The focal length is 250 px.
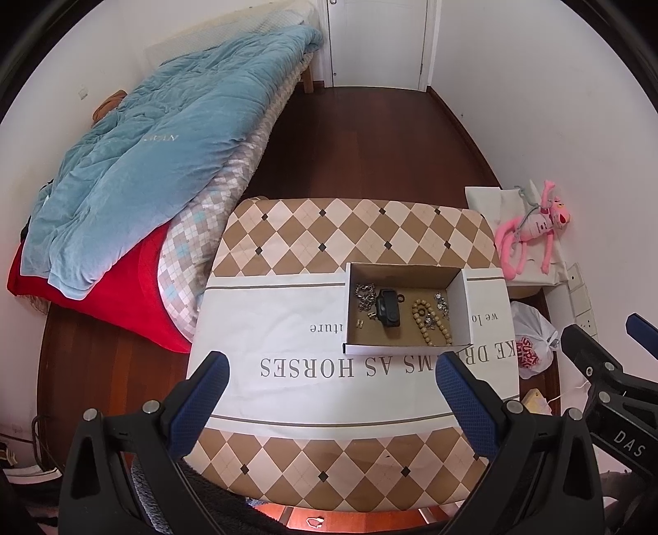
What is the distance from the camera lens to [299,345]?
38.1cm

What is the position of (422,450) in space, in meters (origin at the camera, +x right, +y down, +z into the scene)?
(0.136, 0.252, 0.293)

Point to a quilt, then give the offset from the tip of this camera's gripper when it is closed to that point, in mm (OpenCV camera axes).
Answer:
[156, 157], offset (-371, -297, 268)

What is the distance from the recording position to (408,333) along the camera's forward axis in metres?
0.38

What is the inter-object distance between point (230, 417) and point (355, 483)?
21.4cm

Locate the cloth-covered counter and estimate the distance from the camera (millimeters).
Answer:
(288, 329), 393 millimeters

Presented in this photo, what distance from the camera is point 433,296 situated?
1.318ft

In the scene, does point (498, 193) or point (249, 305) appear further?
point (498, 193)

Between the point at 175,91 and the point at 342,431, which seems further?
the point at 175,91

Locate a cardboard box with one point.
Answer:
[405,309]

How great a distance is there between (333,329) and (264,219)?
268 millimetres

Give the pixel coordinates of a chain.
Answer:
(365, 297)

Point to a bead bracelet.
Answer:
(439, 325)

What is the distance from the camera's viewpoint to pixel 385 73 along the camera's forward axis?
162.7cm

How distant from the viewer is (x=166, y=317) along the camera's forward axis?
455mm

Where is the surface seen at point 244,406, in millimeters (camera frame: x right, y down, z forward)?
(-133, 195, 338)

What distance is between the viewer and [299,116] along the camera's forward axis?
153.7 cm

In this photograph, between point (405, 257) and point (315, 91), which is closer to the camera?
point (405, 257)

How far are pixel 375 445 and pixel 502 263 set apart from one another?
25.61 inches

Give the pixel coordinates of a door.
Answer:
[376, 41]

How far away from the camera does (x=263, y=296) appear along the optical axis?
421 millimetres

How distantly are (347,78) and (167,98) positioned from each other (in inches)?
63.09

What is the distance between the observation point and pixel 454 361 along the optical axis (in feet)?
0.32
